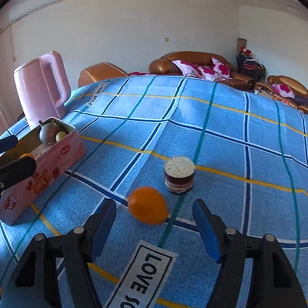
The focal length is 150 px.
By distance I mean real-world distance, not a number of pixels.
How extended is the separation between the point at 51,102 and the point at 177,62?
2198 millimetres

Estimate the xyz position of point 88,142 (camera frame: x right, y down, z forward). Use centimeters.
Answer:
(-12.0, -2.2, 24.6)

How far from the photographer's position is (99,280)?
0.281 feet

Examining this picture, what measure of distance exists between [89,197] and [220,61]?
3.383m

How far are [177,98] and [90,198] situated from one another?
0.827 ft

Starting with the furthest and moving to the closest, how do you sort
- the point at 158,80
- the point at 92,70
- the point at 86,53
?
the point at 86,53 → the point at 92,70 → the point at 158,80

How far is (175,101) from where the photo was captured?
0.289 meters

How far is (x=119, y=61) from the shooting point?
1.940 meters

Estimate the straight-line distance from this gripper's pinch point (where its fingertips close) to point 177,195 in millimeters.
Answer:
37

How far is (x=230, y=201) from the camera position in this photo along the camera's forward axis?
0.458ft

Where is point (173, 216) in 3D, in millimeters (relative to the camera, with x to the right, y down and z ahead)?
(19, 62, 137)

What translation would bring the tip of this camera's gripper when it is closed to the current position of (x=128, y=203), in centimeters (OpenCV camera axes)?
(-2.4, 0.1, 0.2)

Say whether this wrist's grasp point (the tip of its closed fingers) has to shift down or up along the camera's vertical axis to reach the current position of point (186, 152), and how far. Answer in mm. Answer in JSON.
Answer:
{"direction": "up", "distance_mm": 47}

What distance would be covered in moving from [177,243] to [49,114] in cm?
43.5

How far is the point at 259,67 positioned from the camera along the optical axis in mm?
2361

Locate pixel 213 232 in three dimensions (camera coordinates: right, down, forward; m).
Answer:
(0.035, 0.045, 0.070)

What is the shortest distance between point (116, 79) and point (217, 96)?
0.972 feet

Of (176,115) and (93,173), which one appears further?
(176,115)

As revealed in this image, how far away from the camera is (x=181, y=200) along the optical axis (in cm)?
14.9

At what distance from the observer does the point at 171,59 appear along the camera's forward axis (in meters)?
2.056

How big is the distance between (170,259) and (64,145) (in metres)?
0.197

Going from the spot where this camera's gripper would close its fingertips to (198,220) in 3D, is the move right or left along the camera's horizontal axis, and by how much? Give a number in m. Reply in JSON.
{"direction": "right", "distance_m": 0.032}

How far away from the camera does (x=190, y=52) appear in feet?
7.235

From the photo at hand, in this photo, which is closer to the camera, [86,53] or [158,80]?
[158,80]

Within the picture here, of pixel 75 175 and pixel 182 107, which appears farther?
pixel 182 107

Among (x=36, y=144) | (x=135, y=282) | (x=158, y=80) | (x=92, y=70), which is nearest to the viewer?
(x=135, y=282)

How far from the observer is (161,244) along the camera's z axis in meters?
0.115
